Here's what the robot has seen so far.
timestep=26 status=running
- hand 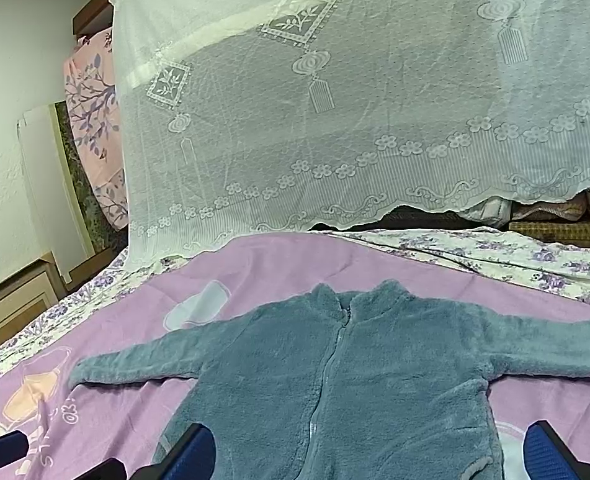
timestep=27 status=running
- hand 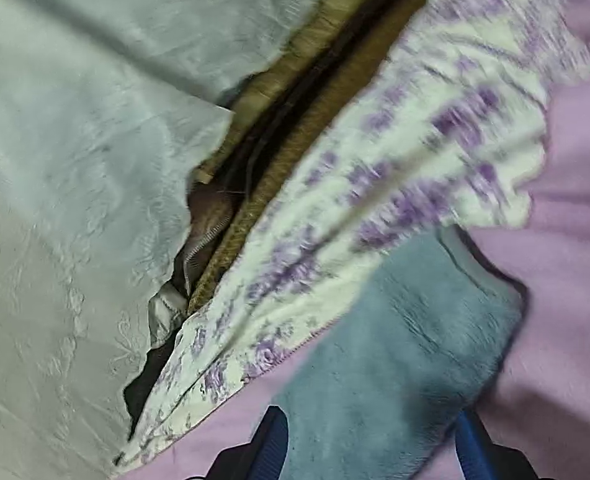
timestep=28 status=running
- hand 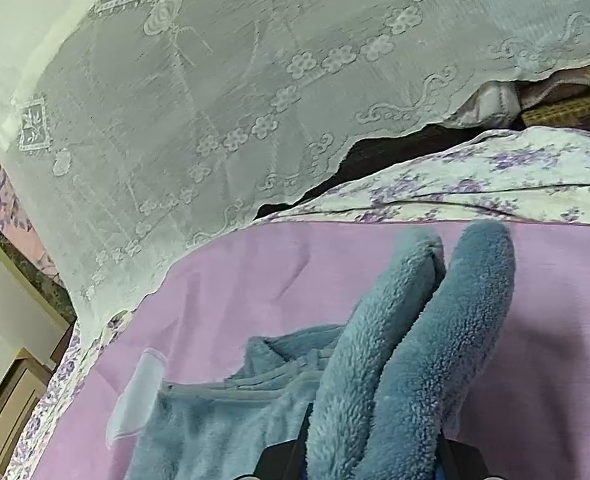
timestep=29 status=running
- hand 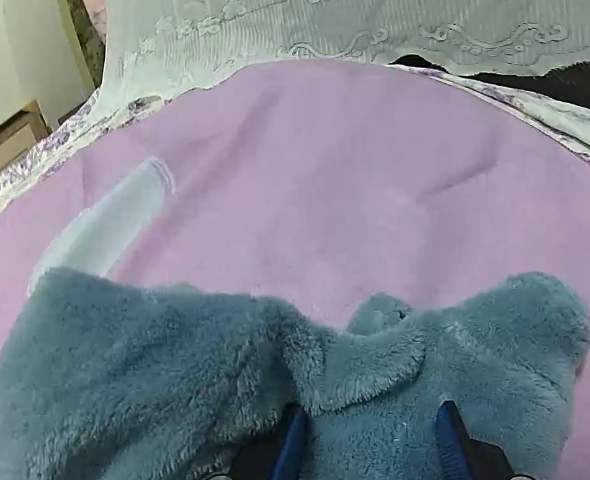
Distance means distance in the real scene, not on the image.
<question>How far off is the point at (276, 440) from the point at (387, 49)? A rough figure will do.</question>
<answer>I get 20 in.</answer>
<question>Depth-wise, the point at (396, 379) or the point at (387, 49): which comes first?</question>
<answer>That's the point at (396, 379).</answer>
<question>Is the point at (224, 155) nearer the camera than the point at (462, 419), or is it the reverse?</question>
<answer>The point at (462, 419), it seems.</answer>
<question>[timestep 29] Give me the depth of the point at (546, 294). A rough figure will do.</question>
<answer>Approximately 4 in.</answer>
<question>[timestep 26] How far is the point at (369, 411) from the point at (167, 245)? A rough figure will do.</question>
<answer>I get 37 in.</answer>
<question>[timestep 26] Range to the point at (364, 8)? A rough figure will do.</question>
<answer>It's roughly 30 in from the lens.</answer>
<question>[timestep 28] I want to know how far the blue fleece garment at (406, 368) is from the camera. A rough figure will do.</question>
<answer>Close to 4 in.</answer>
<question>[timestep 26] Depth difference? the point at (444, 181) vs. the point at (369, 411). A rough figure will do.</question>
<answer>Roughly 17 in farther from the camera.</answer>
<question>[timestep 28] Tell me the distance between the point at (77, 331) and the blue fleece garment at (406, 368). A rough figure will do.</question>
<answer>Just about 44 in.</answer>
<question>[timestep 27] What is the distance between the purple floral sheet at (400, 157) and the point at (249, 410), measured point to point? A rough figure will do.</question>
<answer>I'd say 8 in.</answer>
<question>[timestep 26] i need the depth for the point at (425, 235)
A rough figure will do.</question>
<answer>Around 30 in.</answer>
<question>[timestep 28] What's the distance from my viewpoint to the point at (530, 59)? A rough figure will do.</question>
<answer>It's roughly 15 in from the lens.</answer>
